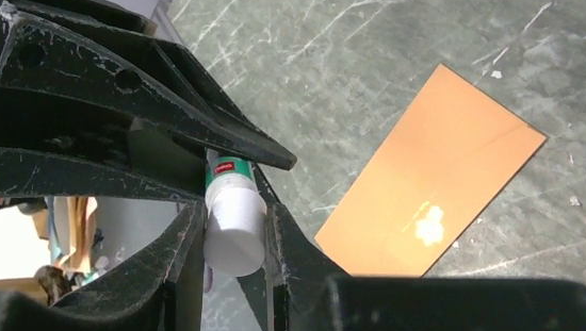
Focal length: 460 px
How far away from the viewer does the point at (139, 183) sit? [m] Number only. 0.174
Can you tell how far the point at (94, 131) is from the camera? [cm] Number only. 17.2
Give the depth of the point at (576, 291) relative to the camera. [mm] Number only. 36
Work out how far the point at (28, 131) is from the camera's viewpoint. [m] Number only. 0.151
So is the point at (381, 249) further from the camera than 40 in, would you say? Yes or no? No
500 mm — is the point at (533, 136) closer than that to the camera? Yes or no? Yes
